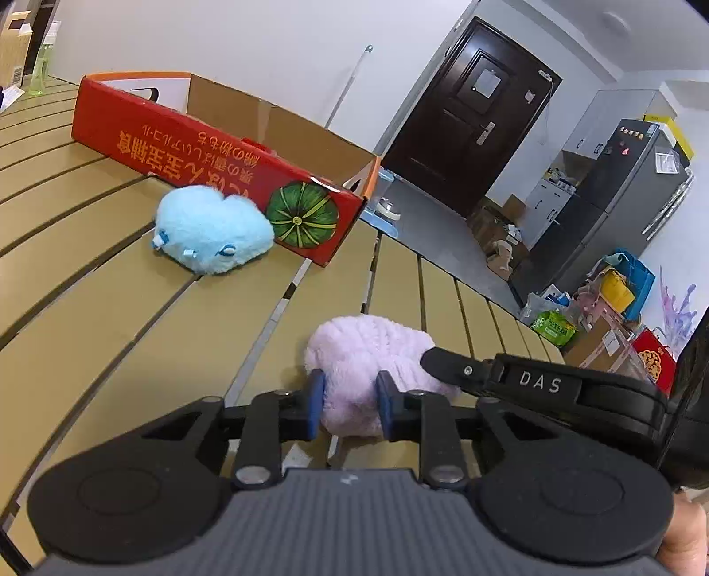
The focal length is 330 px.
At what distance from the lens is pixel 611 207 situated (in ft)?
5.383

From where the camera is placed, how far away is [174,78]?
1.140 feet

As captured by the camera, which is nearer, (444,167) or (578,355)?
(578,355)

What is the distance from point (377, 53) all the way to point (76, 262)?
1438 mm

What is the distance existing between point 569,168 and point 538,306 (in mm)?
2031

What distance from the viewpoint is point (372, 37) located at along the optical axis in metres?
1.090

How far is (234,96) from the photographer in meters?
0.400

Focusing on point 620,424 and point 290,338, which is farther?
point 290,338

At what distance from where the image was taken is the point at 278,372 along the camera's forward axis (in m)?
0.178

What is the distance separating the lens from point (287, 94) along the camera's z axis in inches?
50.17

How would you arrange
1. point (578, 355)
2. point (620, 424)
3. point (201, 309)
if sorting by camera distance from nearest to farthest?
point (620, 424), point (201, 309), point (578, 355)

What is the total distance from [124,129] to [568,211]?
2743 mm

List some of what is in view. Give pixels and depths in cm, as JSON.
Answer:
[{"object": "slatted table", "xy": [89, 288], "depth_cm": 14.4}, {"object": "green pumpkin", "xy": [304, 215], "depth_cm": 25.4}, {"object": "cardboard box", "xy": [177, 146], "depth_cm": 23.1}]

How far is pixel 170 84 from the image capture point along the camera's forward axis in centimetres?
34.6

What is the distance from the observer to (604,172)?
1.784 m

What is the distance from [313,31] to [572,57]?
3.343m

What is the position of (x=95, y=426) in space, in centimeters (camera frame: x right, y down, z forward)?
(-10.7, 5.4, 10.1)

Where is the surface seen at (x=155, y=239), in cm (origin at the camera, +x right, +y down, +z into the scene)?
(-12.6, -3.7, 18.6)
